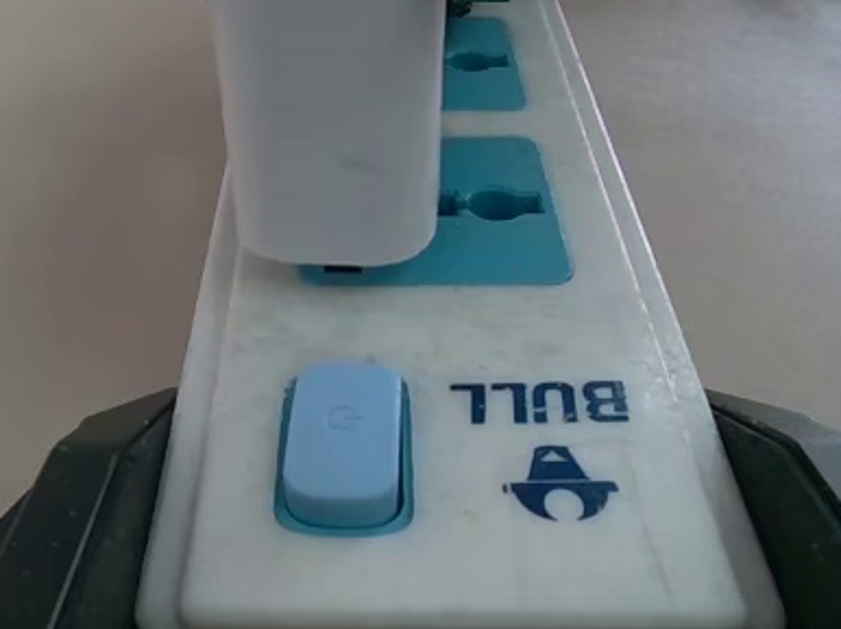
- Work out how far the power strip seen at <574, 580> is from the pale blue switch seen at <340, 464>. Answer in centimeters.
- It comes to 2.3 centimetres.
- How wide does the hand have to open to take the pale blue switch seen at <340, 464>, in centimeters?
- Close to 1.1 centimetres.
